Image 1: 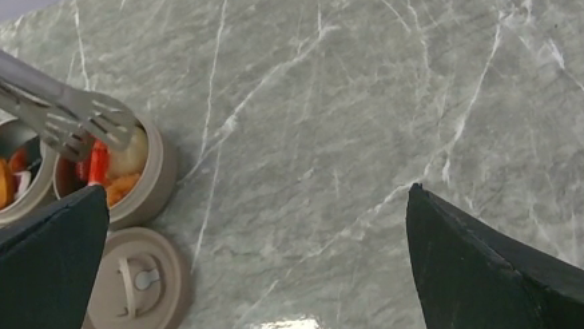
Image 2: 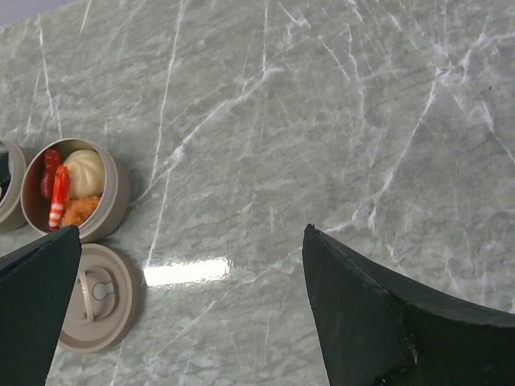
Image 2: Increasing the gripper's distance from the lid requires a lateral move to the right.
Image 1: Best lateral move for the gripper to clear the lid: right.
